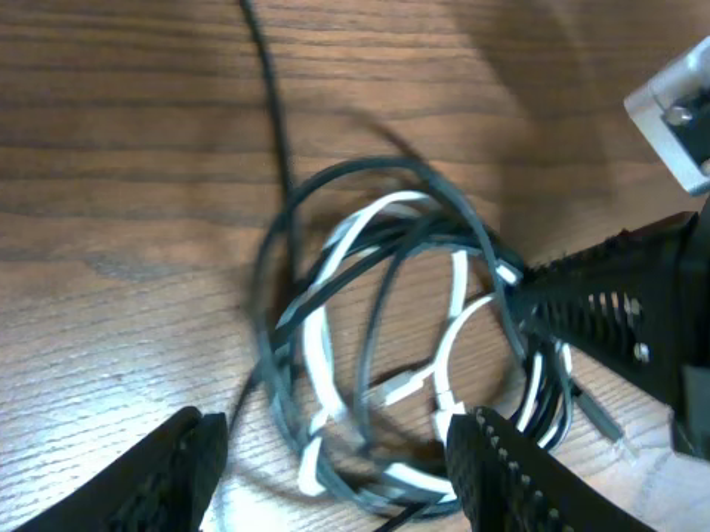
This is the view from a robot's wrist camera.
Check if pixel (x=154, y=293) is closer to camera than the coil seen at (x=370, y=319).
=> yes
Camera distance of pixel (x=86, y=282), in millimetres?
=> It's 162mm away.
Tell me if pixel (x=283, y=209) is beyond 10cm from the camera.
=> yes
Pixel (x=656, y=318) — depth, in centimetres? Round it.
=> I'd say 17cm.
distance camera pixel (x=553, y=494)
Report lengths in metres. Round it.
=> 0.06m from the camera.
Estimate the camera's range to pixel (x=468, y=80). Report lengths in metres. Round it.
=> About 0.24m from the camera.
